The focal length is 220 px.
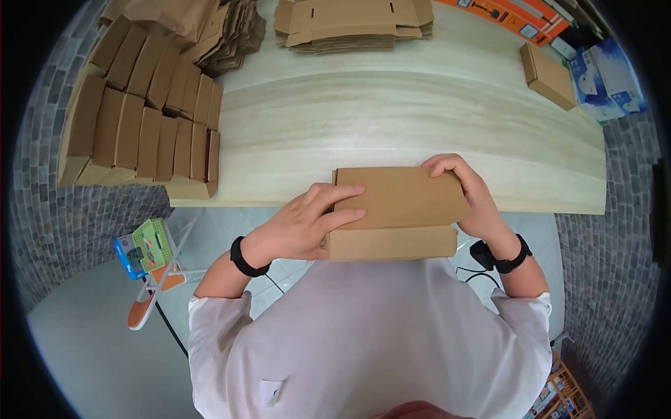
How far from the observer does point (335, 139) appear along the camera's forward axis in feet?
1.119

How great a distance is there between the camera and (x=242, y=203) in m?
0.389

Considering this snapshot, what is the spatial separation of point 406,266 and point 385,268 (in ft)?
0.092

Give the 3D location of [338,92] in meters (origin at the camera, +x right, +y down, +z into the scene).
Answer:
(0.001, -0.205, 0.325)

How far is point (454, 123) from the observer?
0.297 m

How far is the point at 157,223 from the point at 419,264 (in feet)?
3.787

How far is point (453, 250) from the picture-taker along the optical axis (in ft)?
0.718

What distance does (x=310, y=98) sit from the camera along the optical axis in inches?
13.14

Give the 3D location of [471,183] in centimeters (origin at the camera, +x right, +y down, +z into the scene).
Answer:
(17.4, -3.9, 24.2)

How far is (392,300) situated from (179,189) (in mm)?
443

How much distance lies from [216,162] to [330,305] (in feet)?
1.134

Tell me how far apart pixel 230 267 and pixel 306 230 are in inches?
6.03

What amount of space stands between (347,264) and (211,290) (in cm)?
23.9

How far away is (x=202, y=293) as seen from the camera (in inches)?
12.07

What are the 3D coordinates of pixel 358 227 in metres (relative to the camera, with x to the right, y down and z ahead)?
(0.023, 0.017, 0.246)

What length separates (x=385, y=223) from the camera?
241mm

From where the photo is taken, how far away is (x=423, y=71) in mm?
290

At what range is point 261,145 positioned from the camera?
0.365 meters
